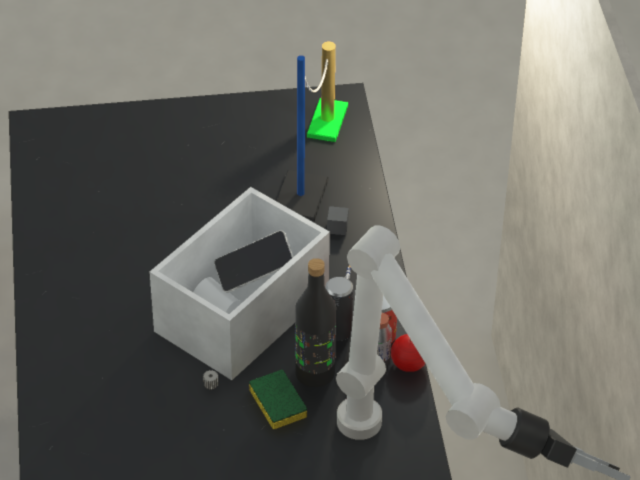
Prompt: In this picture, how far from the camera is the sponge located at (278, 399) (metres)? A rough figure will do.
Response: 3.7

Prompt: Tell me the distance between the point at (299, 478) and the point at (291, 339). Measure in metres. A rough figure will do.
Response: 0.3

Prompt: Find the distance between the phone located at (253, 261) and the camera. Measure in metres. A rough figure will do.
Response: 3.8

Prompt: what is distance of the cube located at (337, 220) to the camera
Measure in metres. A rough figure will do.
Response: 4.0

